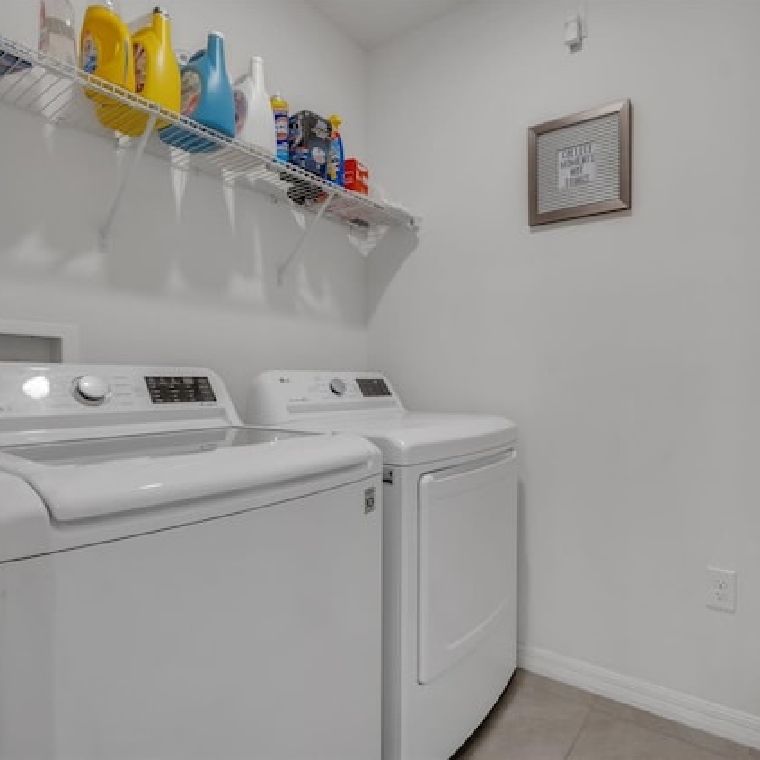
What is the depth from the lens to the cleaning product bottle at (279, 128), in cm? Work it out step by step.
Edge pixels: (278, 94), (285, 162)
Physical size across the line of sight ≈ 23.0 cm
Apparent size = √((285 − 278)² + (162 − 94)²) = 68 px
Focal length ≈ 520 px
Distance from the camera = focal length × physical size / apparent size = 520 × 23.0 / 68 = 175.9 cm
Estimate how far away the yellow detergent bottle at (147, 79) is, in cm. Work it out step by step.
Edge pixels: (157, 7), (140, 134)
Physical size across the line of sight ≈ 33.3 cm
Apparent size = √((157 − 140)² + (134 − 7)²) = 128 px
Distance from the camera = focal length × physical size / apparent size = 520 × 33.3 / 128 = 135.3 cm
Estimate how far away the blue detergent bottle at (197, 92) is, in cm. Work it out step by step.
Edge pixels: (220, 34), (183, 150)
Physical size across the line of sight ≈ 33.9 cm
Apparent size = √((220 − 183)² + (150 − 34)²) = 122 px
Distance from the camera = focal length × physical size / apparent size = 520 × 33.9 / 122 = 144.5 cm
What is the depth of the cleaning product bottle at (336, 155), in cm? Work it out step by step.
Edge pixels: (337, 114), (336, 184)
Physical size across the line of sight ≈ 25.7 cm
Apparent size = √((337 − 336)² + (184 − 114)²) = 70 px
Distance from the camera = focal length × physical size / apparent size = 520 × 25.7 / 70 = 190.9 cm
